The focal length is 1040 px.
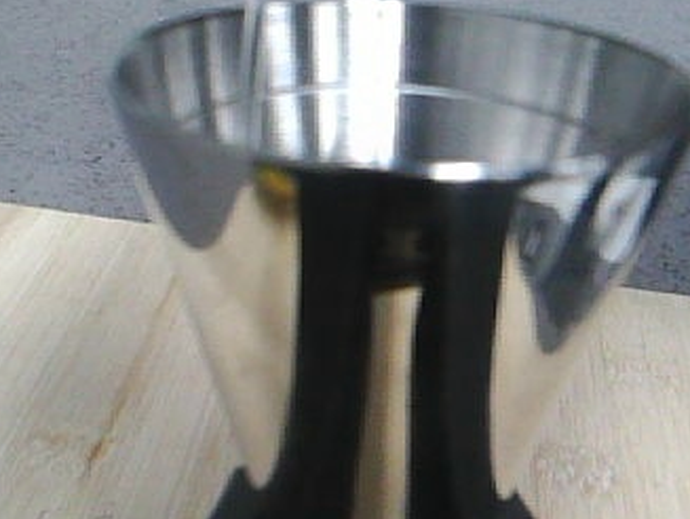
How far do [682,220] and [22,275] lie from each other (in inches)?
9.69

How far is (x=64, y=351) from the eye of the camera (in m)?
0.280

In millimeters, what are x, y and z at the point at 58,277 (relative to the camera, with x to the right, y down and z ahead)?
(-84, 5, 307)

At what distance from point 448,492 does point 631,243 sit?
0.083ft

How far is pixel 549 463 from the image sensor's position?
0.847 ft

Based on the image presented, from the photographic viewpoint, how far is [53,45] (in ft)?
1.613

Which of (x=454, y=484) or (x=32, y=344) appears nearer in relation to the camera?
(x=454, y=484)

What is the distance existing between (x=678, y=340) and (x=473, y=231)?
0.255 meters

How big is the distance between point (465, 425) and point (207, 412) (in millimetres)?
190

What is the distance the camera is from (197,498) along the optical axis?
0.240 m

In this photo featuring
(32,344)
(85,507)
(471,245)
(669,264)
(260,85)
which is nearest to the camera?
(471,245)

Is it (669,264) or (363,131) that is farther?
(669,264)

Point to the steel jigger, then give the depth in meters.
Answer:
[401, 102], 0.123 meters

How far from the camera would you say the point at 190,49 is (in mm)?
111

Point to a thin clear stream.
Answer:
[252,20]

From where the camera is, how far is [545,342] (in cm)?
8.0

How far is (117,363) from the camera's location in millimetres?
276

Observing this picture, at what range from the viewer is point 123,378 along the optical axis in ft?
0.892

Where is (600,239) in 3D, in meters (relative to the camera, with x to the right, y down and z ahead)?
(0.019, -0.001, 0.077)
